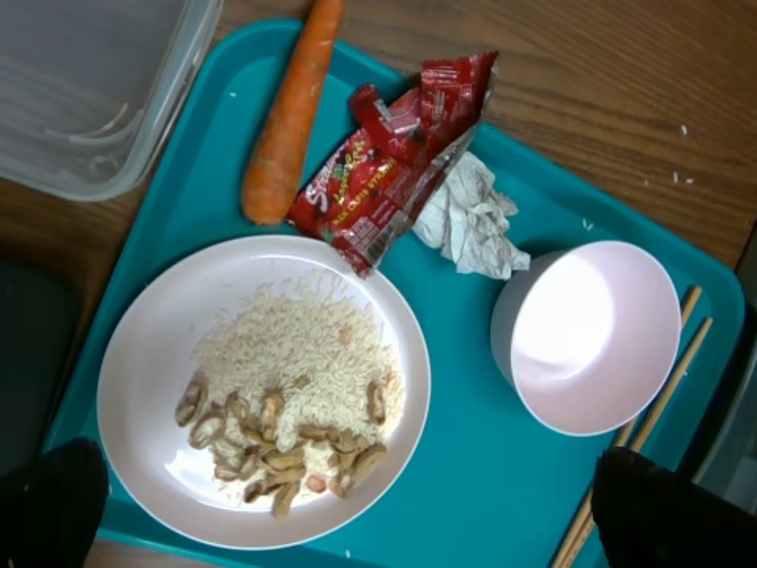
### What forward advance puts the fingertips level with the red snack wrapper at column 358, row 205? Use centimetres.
20.5 cm

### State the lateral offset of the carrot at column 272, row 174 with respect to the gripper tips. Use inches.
left: 1.6 in

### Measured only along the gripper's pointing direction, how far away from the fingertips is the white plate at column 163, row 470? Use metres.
0.143 m

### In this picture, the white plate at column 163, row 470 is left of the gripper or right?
left

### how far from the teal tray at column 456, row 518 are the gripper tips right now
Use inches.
11.8 in

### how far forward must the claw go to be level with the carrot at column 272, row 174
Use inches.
7.4 in

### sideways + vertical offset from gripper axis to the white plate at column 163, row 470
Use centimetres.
left: 10.6 cm / down: 15.0 cm

